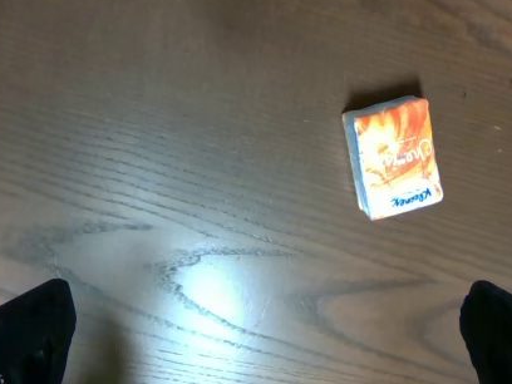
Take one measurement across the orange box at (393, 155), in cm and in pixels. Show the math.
Real span ≈ 7.4 cm
Edges: (383, 103), (404, 211)
Span in the image = √((404 - 383)² + (211 - 103)²) = 110 px
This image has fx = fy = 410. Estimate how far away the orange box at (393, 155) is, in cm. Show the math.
Distance from the camera = focal length · real span / span in the image = 410 · 7.4 / 110 = 27.6 cm
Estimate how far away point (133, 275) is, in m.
0.29
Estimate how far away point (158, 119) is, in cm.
27.0
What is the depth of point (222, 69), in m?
0.27
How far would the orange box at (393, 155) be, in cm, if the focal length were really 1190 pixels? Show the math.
Distance from the camera = focal length · real span / span in the image = 1190 · 7.4 / 110 = 80.1 cm
